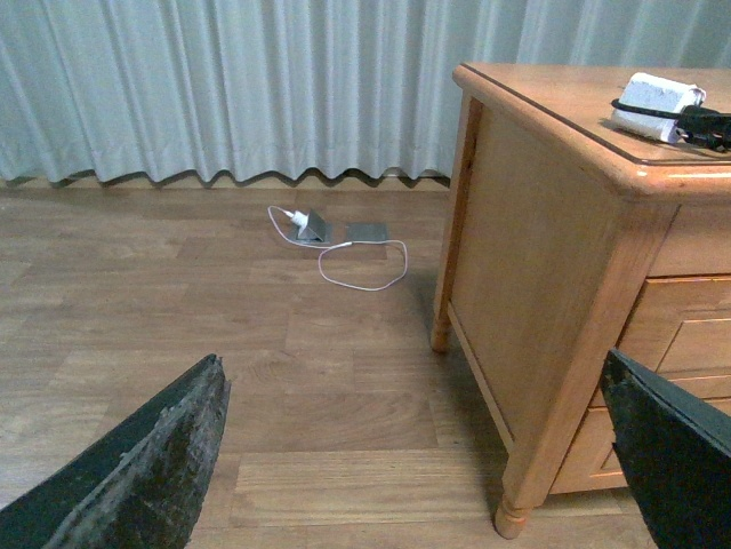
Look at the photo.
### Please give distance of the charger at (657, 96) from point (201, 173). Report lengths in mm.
approx. 1574mm

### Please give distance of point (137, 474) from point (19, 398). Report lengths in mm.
approx. 970mm

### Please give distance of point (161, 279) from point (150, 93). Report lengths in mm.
approx. 731mm

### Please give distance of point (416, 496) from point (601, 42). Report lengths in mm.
approx. 1515mm

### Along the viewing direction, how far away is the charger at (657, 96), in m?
approx. 0.322m

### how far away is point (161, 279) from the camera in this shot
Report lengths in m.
approx. 1.147m

